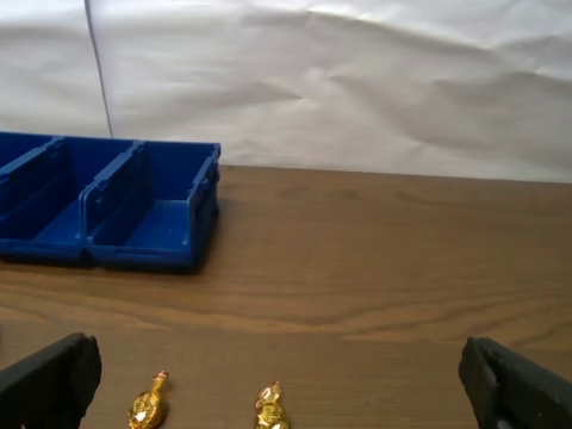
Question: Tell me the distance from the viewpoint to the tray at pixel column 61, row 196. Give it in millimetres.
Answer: Approx. 464 millimetres.

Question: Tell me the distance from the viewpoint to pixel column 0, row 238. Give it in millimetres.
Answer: Approx. 353 millimetres.

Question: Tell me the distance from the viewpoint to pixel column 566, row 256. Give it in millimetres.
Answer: Approx. 446 millimetres.

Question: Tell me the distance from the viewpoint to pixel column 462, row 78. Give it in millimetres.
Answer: Approx. 546 millimetres.

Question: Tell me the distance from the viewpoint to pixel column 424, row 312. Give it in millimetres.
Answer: Approx. 354 millimetres.

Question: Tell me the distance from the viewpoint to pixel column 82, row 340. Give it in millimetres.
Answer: Approx. 90 millimetres.

